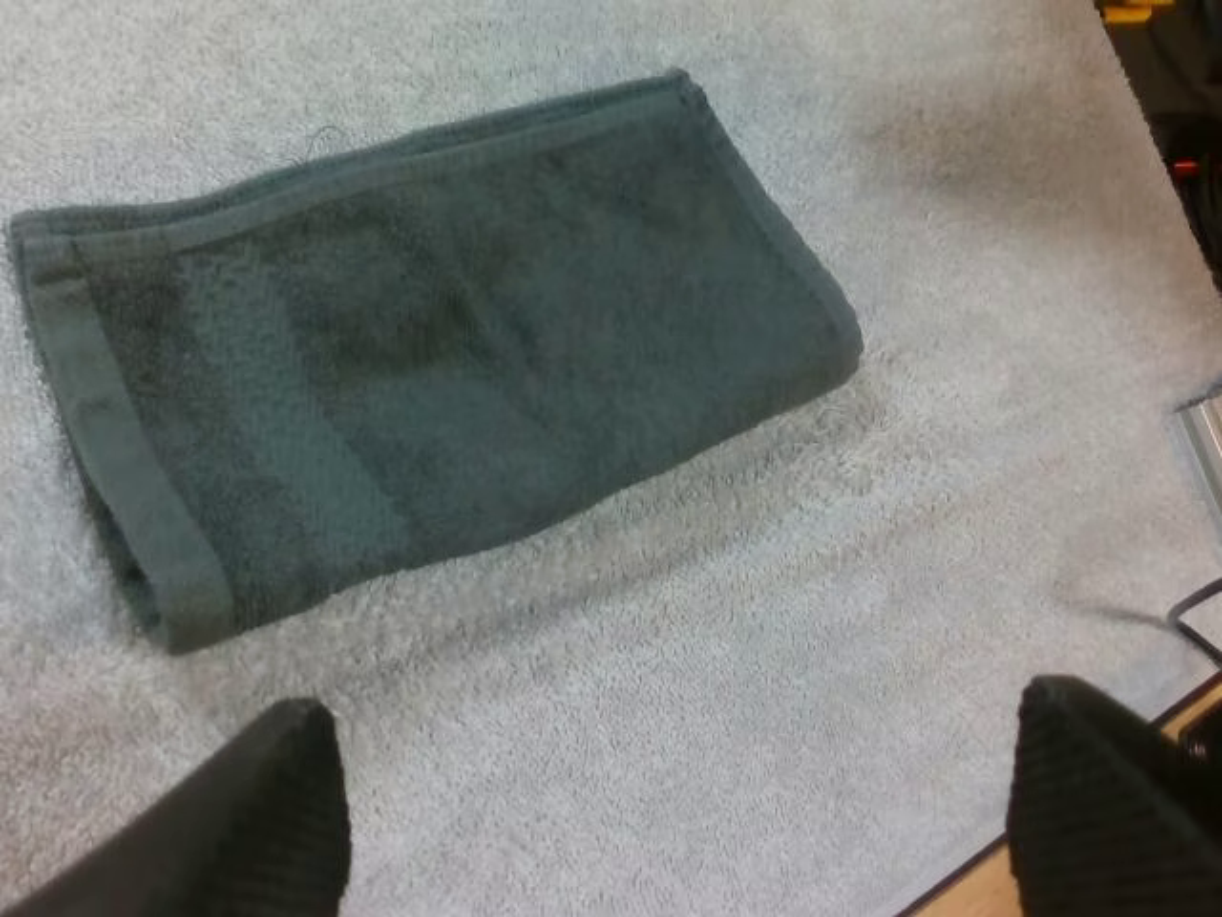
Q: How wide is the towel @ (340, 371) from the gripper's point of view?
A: 14.6 centimetres
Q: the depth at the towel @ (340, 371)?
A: 38.3 centimetres
